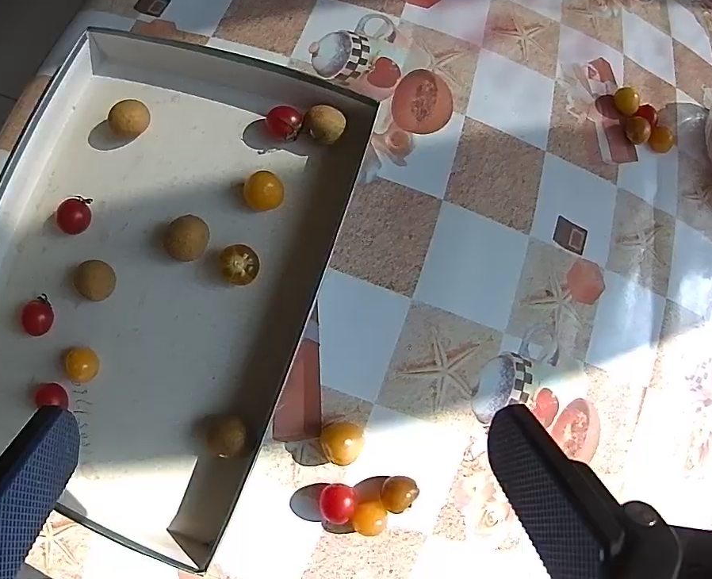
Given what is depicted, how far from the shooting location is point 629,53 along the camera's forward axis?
34.7 cm

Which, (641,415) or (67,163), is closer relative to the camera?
(67,163)

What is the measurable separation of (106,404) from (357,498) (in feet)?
0.52

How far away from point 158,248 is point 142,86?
12.0cm

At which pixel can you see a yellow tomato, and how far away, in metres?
[342,442], 0.259 metres

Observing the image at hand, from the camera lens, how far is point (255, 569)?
0.850 ft

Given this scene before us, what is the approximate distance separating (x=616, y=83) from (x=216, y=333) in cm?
36.4

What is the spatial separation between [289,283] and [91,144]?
0.543ft

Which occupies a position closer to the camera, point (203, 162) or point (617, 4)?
point (203, 162)

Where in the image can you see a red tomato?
(338, 504)

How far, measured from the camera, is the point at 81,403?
0.26 m

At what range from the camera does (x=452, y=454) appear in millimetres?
283

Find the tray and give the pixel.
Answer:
(334, 219)

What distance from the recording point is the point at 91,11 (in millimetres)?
297

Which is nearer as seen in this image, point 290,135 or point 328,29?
point 290,135

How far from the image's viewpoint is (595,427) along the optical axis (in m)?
0.29

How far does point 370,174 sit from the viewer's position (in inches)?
11.97

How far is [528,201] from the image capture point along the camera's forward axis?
312 mm

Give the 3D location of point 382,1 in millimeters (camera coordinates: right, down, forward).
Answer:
(27, -219, 328)

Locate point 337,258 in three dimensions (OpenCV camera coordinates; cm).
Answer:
(-1.1, -1.9, 29.3)
